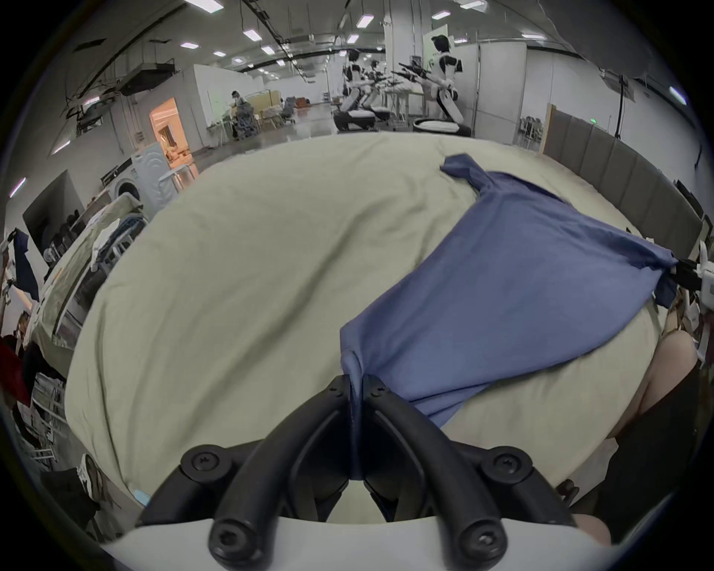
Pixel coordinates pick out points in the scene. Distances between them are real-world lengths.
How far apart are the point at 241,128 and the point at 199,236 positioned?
6.688m

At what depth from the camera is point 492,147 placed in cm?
68.2

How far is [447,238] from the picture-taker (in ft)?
0.792

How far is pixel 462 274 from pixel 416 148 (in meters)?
0.554

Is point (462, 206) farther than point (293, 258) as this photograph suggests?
Yes

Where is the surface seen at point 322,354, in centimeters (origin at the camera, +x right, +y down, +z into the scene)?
(-2.8, 5.5, 16.4)

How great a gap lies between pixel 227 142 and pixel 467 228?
7544mm

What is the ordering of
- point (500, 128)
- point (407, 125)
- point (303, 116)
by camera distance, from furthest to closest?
point (303, 116), point (407, 125), point (500, 128)

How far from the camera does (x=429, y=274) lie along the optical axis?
0.208 metres

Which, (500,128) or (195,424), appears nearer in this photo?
(195,424)

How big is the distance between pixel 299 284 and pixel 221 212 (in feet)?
1.006

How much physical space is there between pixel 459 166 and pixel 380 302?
16.57 inches

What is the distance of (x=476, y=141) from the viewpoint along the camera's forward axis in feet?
2.460

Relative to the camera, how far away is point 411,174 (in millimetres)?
400

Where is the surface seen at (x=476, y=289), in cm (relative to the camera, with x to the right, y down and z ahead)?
(12.3, 0.4, 19.6)

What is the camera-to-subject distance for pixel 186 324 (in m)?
0.187

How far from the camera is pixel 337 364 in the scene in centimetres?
15.7

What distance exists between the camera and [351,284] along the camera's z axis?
8.25 inches

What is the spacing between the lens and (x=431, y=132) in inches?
77.10

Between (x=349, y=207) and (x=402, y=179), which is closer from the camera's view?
(x=349, y=207)

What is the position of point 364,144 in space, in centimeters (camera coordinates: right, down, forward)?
(2.4, -48.7, 61.6)

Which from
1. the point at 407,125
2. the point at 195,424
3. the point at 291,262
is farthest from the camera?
the point at 407,125

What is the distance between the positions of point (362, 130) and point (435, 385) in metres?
3.987
